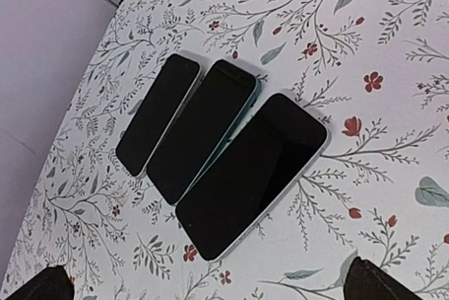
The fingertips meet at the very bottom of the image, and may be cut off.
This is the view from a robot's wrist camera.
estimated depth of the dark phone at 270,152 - 0.265 metres
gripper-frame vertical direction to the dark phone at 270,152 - down
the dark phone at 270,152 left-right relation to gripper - right
